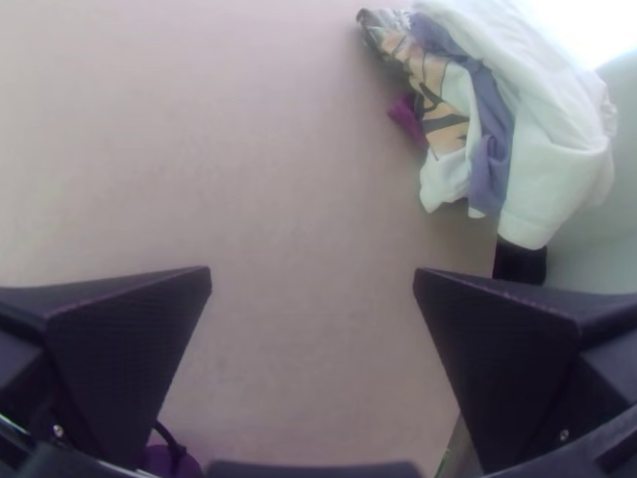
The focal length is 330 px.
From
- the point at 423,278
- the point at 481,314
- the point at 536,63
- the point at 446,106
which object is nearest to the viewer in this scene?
the point at 481,314

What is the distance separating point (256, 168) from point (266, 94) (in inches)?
2.88

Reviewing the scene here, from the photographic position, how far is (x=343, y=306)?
0.266 meters

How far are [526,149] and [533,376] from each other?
23.1cm

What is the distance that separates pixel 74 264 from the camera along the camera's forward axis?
0.192 meters

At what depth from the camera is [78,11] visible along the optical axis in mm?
206

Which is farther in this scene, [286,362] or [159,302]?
[286,362]

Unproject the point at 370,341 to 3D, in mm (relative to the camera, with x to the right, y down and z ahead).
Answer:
(43, 88, 269)

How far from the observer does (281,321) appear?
0.245 metres

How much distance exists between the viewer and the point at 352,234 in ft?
0.917

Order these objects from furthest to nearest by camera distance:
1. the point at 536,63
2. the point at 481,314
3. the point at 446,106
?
the point at 446,106, the point at 536,63, the point at 481,314

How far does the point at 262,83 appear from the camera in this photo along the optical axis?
0.272 meters

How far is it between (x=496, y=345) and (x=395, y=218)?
24.0cm

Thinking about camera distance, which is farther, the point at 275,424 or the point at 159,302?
the point at 275,424

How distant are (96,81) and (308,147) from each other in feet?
0.663

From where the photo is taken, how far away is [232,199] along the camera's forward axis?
0.246m

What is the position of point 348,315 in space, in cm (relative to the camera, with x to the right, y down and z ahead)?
(2.4, 6.3, 26.5)

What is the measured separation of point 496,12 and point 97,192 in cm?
38.2

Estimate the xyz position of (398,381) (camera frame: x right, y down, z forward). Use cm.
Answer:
(7.1, 13.0, 27.3)

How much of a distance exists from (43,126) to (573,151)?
0.428m

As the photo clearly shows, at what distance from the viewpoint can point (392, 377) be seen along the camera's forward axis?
0.889 feet

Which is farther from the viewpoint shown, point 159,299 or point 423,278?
point 423,278

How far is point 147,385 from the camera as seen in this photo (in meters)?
0.068
